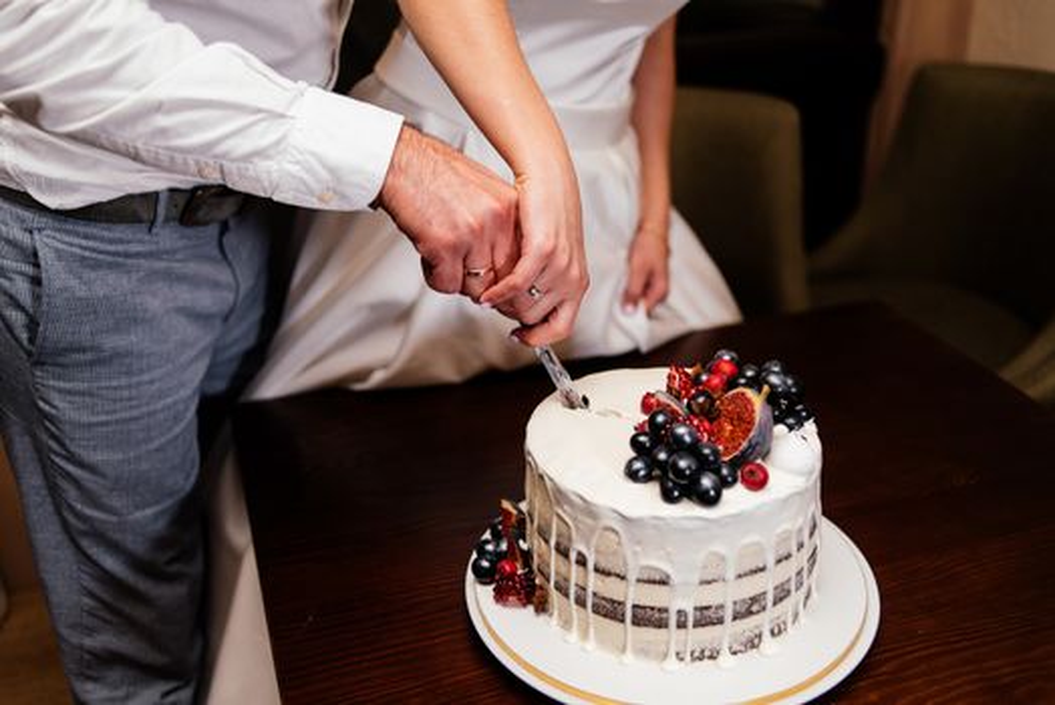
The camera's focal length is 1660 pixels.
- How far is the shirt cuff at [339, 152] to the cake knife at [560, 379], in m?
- Around 0.228 m.
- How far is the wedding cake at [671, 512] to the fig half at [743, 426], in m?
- Around 0.081 m.
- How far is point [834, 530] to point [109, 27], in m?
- Around 0.642 m.
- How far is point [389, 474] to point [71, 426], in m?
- Around 0.261 m.
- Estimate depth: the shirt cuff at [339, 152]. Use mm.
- I'd estimate 1180 mm.
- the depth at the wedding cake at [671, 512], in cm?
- Close to 107.0 cm.
